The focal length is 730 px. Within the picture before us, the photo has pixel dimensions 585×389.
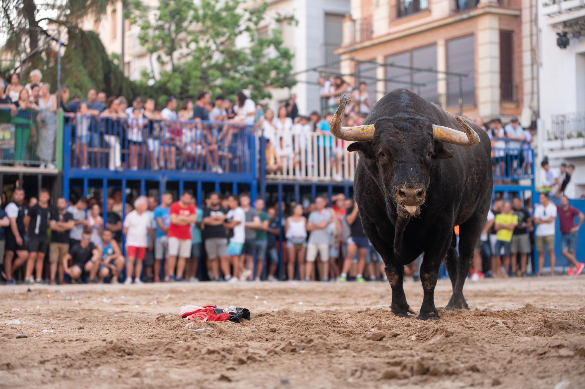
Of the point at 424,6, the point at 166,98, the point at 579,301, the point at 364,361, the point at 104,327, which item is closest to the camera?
the point at 364,361

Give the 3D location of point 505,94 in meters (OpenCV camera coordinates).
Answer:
(8.13, -3.82, 27.91)

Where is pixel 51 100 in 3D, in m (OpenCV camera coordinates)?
(-4.88, -1.91, 14.73)

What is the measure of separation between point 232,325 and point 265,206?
37.2 feet

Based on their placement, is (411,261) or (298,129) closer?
(411,261)

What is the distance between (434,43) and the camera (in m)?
29.3

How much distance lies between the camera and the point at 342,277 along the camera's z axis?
651 inches

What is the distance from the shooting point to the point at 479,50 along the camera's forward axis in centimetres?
2769

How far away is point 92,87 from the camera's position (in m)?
18.9

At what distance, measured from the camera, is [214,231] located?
1562 centimetres

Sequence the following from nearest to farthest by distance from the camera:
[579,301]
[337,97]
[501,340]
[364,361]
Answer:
[364,361] → [501,340] → [579,301] → [337,97]

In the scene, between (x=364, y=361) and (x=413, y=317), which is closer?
(x=364, y=361)

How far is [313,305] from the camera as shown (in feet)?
32.0

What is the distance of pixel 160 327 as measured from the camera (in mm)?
6387

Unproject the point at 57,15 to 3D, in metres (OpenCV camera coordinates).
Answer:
(-5.98, -4.56, 18.59)

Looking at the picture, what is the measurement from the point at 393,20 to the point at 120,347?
28.0 m

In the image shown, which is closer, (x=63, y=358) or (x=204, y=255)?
(x=63, y=358)

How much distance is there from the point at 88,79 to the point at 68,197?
5051 millimetres

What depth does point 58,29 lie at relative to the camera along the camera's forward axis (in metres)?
18.5

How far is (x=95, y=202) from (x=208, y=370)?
11.9m

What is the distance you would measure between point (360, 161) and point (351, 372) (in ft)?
11.8

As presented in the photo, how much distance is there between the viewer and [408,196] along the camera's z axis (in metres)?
6.17

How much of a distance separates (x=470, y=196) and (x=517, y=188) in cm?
1245
